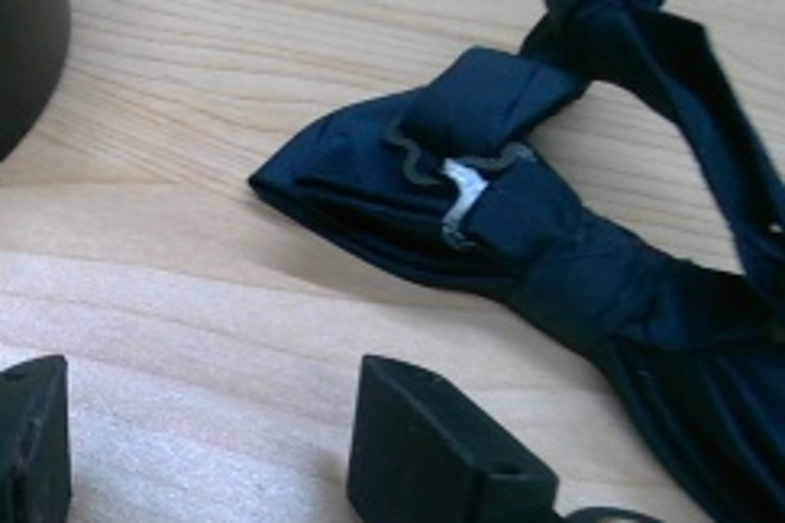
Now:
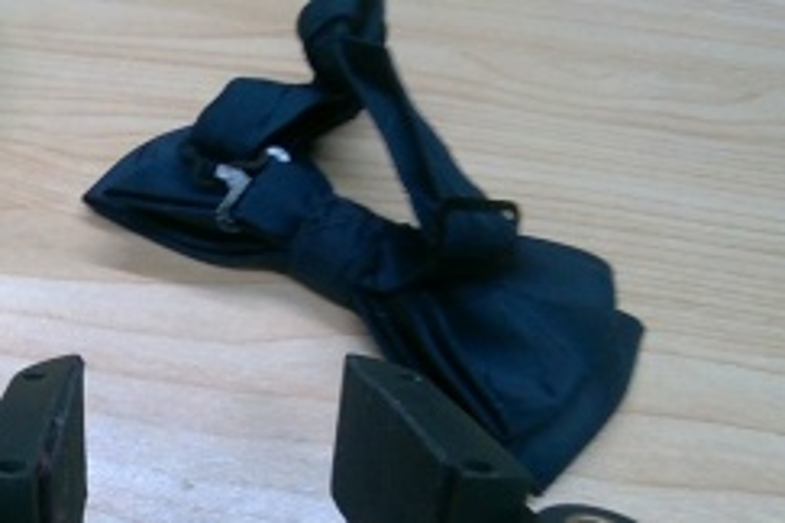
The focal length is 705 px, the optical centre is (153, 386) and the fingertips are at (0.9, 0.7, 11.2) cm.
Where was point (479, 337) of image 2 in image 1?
out of view
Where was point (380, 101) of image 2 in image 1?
[690, 104]
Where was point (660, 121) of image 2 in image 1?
out of view
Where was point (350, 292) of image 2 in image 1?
[602, 339]
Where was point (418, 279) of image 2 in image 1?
[727, 341]
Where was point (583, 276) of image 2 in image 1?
out of view
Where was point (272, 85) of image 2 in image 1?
[518, 61]
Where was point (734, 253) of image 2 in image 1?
out of view
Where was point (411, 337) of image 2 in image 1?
[694, 411]
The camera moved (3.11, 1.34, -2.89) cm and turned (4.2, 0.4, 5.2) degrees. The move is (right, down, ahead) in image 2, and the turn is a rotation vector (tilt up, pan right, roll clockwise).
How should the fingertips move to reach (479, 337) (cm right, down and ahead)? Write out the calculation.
Match in image 1: out of view, so can't triangulate
Depth: about 12.7 cm
Right of the camera = (x - centre x) * depth / focal length = (479 - 153) * 12.7 / 705 = 5.9 cm
Down from the camera = (y - centre y) * depth / focal length = (337 - 386) * 12.7 / 705 = -0.9 cm
Offset = (right, down, depth) - fingertips = (5.9, -0.9, 12.7) - (0.9, 0.7, 11.2) = (5.0, -1.6, 1.5) cm
Between the fingers? no
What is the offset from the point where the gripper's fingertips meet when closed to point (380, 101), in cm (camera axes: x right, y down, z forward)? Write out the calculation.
Match in image 1: (690, 104)
Lens distortion: small
Without the rotation = (690, 104) rotated by (-4.2, -0.4, -5.2) degrees = (643, 118)
Parallax in x = 643 - 380 = 263 px
Pixels from centre = 643 - 153 = 490 px
Depth = (focal length * move right - pixels from centre * move ahead) / parallax = (705 * 3.11 - 490 * (-2.89)) / 263 = (2192.55 - (-1416.1)) / 263 = 3608.65 / 263 = 13.7 cm
Right of the camera = (x - centre x) * depth / focal length = (380 - 153) * 13.7 / 705 = 4.4 cm
Down from the camera = (y - centre y) * depth / focal length = (101 - 386) * 13.7 / 705 = -5.5 cm
Offset = (right, down, depth) - fingertips = (4.4, -5.5, 13.7) - (0.9, 0.7, 11.2) = (3.5, -6.2, 2.5) cm
Between the fingers? no
